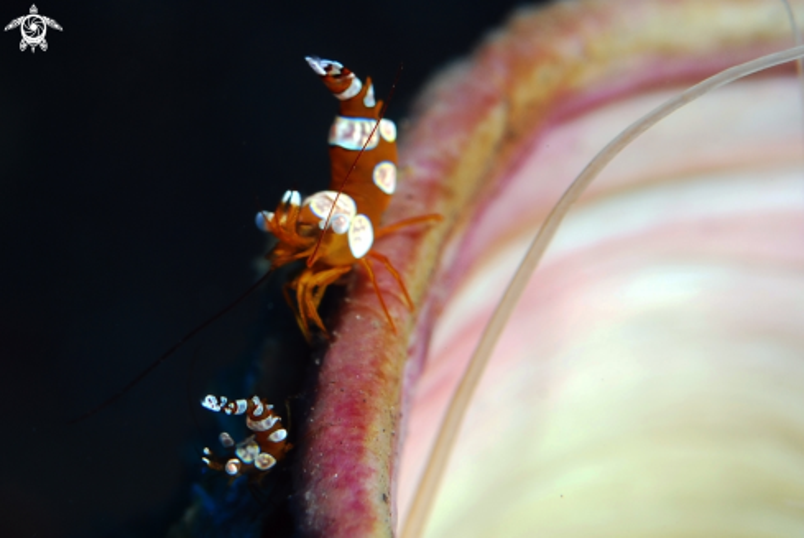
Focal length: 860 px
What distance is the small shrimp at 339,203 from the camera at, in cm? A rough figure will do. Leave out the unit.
6
